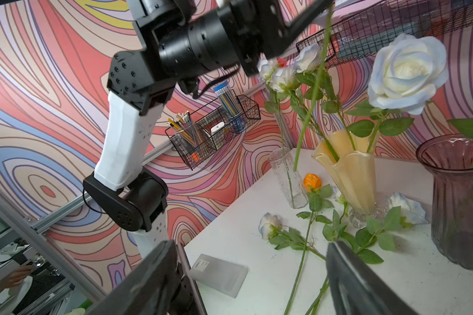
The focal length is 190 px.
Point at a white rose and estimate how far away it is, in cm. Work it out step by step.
Position in the image: (409, 69)
Opposite edges: (403, 110), (416, 38)
Apparent size = sqrt((416 - 403)**2 + (110 - 38)**2) = 73 px
Actual size ~ 8.0 cm
Depth = focal length * actual size / apparent size = 190 * 8.0 / 73 = 20.8 cm
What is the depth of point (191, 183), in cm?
85.8
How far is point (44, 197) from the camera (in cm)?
61.1
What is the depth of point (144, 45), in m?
0.240
